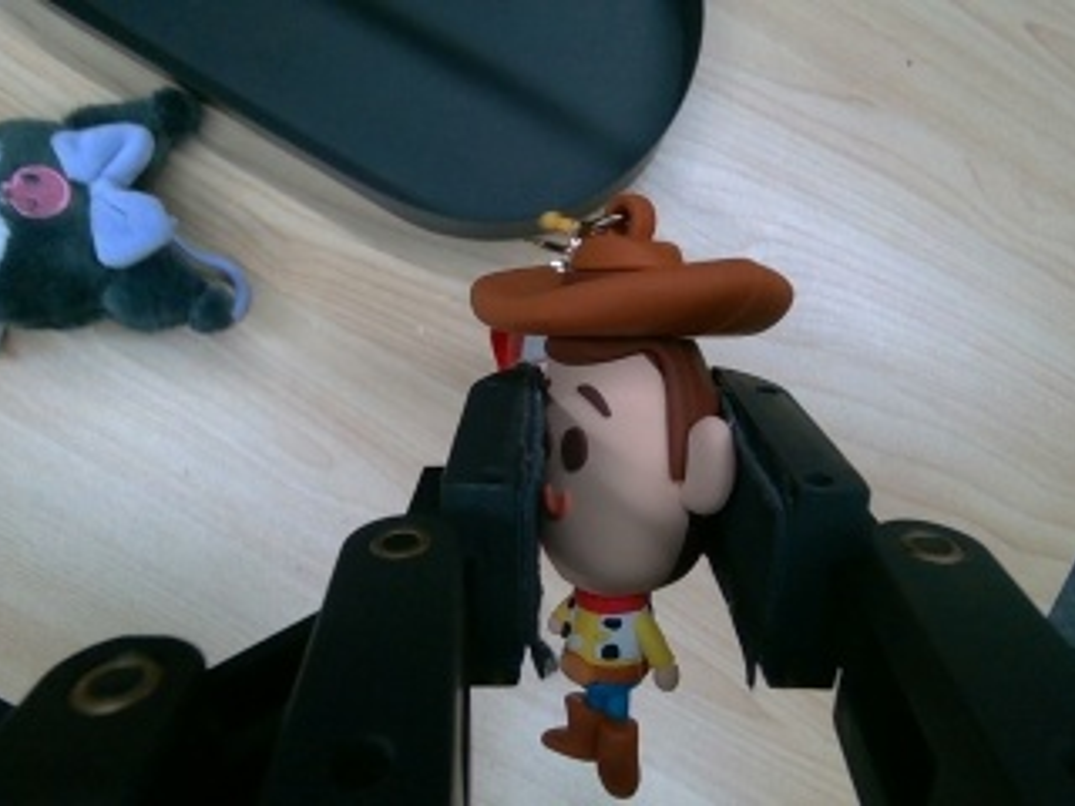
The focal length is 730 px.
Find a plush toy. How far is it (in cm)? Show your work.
Position in the image: (52, 250)
Endpoints: (48, 123), (86, 321)
Span in the image = sqrt((86 - 48)^2 + (321 - 123)^2) = 202 px
Real span ≈ 6.6 cm
Distance = focal length * real span / span in the image = 730 * 6.6 / 202 = 23.9 cm
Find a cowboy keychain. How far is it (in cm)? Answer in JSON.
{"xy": [619, 307], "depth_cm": 8.9}
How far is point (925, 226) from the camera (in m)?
0.290
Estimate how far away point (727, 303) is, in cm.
8.8
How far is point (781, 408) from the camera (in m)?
0.092
